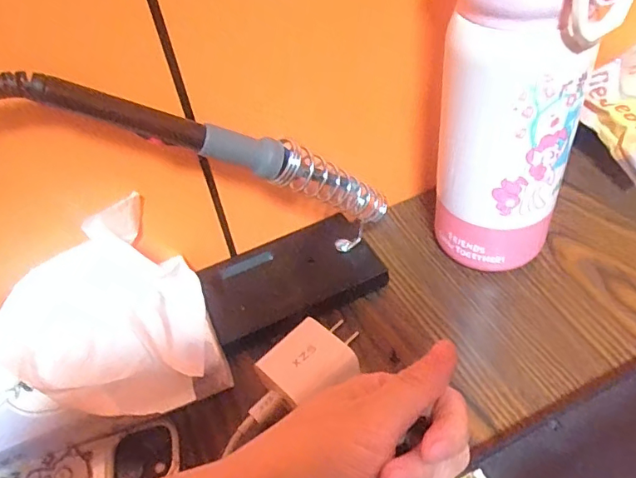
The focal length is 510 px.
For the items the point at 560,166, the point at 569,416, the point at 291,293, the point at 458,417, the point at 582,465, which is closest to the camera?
the point at 458,417

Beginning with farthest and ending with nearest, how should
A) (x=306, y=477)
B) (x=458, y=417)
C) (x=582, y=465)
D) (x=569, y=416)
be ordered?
(x=569, y=416), (x=582, y=465), (x=458, y=417), (x=306, y=477)

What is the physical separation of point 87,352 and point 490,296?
23.5 centimetres

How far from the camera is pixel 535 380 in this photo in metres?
0.280

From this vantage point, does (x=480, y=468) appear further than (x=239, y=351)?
No

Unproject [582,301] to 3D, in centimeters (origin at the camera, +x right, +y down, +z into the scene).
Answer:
(16.3, 3.8, 31.1)

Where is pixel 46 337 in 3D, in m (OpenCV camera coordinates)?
(-0.130, 0.047, 0.244)

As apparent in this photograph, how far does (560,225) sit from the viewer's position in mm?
352

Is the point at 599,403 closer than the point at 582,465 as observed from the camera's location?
No

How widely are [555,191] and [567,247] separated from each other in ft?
0.214

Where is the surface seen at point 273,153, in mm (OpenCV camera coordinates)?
(-24, -45, 266)

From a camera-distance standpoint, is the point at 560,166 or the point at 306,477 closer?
the point at 306,477

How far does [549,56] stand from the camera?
228 mm

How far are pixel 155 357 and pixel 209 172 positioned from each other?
108 mm

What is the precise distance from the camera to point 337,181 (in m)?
0.292

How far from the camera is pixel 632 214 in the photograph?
1.173ft

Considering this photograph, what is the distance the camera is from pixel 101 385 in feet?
0.811

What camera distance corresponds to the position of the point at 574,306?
30.9cm

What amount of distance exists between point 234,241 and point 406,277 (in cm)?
11.7

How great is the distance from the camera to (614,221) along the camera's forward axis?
0.354 metres

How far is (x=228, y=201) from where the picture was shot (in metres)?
0.316

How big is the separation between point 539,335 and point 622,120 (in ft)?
0.575

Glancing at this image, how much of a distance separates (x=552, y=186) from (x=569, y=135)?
31 mm
